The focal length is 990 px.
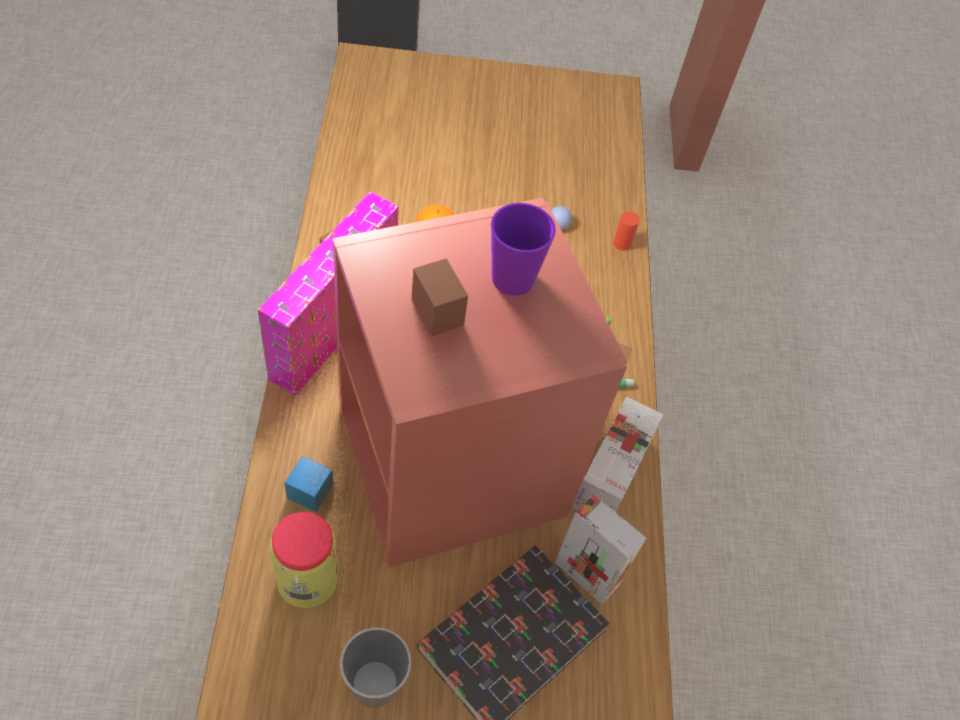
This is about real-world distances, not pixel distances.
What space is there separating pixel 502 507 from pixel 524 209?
436mm

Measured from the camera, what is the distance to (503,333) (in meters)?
1.154

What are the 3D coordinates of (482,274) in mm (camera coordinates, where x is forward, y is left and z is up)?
(1200, -3, 104)

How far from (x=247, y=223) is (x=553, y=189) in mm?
1066

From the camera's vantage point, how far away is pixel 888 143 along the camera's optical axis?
119.29 inches

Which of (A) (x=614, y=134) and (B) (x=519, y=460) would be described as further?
(A) (x=614, y=134)

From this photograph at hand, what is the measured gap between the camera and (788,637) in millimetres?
2113

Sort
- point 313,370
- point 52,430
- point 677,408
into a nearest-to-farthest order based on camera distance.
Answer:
point 313,370, point 52,430, point 677,408

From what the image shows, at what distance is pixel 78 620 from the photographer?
1.989 metres

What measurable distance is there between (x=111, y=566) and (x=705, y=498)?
1310mm

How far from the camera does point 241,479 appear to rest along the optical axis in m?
2.196

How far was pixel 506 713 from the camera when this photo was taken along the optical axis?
1281mm

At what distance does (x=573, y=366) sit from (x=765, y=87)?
2306 millimetres

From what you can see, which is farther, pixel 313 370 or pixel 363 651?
pixel 313 370

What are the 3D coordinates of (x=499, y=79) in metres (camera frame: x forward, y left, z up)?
(2.010, -0.040, 0.570)

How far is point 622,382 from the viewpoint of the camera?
1607 mm

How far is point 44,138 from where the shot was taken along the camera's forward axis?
2.707 meters
